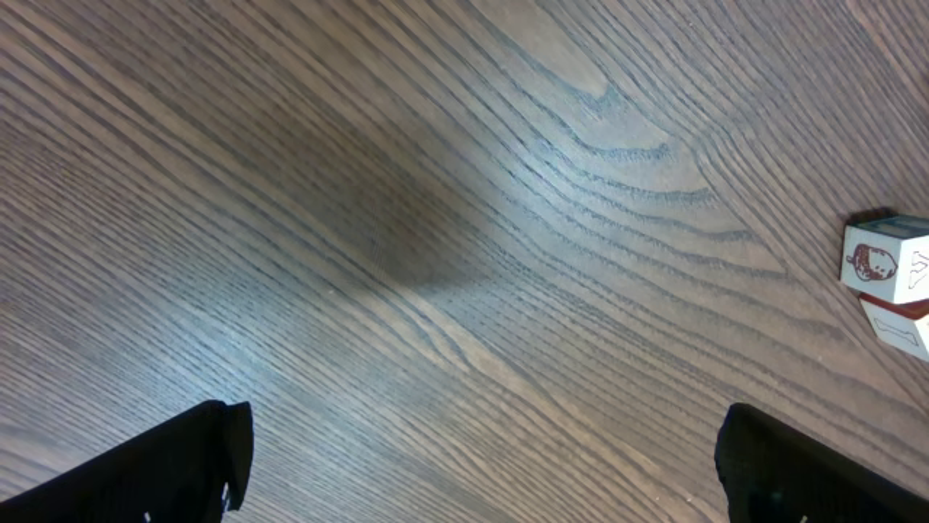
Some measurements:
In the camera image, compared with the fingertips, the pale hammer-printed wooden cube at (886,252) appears higher.
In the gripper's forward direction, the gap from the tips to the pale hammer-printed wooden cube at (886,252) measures 12.0 cm.
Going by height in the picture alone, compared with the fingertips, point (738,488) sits lower.
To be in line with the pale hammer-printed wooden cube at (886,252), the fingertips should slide 18.9 cm right.
